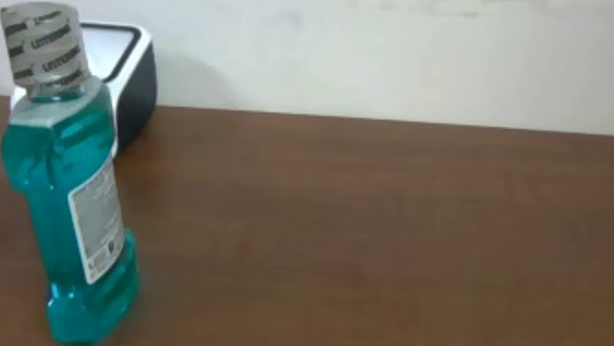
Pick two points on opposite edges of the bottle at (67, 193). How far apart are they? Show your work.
Actual span ≈ 17.8 cm
Edges: (36, 3), (92, 343)
Span in pixels = sqrt((92 - 36)^2 + (343 - 3)^2) = 345 px
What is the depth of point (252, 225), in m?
0.44
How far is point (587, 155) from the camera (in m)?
0.59
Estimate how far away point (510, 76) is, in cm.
61.3
